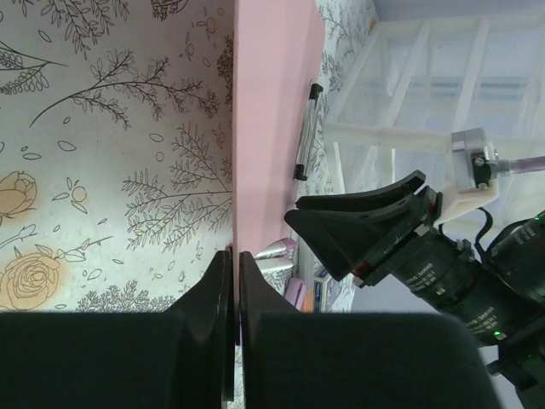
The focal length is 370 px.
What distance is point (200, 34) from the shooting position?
0.722ft

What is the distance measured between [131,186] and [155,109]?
45 millimetres

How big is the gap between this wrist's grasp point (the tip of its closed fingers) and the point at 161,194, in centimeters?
8.9

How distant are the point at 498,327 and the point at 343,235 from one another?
0.142m

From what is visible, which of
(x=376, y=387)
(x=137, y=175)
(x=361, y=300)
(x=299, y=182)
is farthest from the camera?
(x=361, y=300)

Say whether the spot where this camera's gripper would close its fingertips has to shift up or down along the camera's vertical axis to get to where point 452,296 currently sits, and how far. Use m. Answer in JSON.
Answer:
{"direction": "down", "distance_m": 0.056}

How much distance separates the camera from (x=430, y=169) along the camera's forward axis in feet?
1.375

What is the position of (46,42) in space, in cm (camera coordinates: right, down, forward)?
(-9.1, -6.6, 14.0)

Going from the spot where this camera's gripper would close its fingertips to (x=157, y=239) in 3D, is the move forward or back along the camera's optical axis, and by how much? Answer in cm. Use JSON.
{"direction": "forward", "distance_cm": 7.0}

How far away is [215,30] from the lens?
232 mm

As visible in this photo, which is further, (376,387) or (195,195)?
(195,195)

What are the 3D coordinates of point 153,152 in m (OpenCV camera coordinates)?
(-0.068, -0.030, 0.204)

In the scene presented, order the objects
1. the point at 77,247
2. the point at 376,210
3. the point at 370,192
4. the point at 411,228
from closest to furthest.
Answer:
the point at 77,247, the point at 411,228, the point at 376,210, the point at 370,192

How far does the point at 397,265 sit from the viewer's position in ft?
1.018

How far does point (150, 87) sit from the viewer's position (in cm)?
19.3

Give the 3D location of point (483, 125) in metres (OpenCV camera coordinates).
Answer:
(0.205, -0.077, 0.375)

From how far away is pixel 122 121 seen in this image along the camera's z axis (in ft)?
0.590

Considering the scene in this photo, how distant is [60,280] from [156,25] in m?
0.138

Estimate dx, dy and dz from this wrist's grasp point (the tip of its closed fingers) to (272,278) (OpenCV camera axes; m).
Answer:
(0.015, 0.057, 0.239)

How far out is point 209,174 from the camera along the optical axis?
255 millimetres

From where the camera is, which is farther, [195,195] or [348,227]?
[348,227]

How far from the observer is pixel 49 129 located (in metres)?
0.147

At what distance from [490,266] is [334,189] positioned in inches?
9.10

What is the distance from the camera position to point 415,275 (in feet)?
1.020

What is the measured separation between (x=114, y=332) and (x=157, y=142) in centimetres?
18.6

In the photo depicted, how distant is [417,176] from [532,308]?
13.6cm

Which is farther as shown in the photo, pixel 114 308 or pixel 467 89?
pixel 467 89
